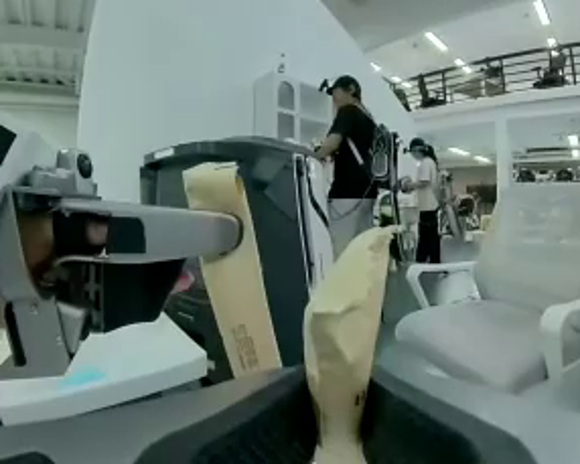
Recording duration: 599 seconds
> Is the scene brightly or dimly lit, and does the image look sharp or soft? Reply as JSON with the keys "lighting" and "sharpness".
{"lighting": "bright", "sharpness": "soft"}
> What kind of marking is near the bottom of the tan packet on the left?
Dark printed characters
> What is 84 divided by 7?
84 divided by 7 is 12.
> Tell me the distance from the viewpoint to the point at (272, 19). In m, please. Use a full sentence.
The z-distance from the camera to the point at (272, 19) is 2.48 metres.
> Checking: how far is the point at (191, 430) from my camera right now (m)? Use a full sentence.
The point at (191, 430) appears at a camera distance of 0.07 metres.
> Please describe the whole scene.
This is a bright indoor space with white walls, ceiling lights and a railed upper level in the background. Two tan packets are in the foreground near a grey robotic gripper, with a pale chair on the right. Two people in dark caps stand further back.
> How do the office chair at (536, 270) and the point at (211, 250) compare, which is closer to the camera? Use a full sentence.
Of the point at (211, 250) and the office chair at (536, 270), the one nearer the lens is the point at (211, 250).
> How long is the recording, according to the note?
599 seconds
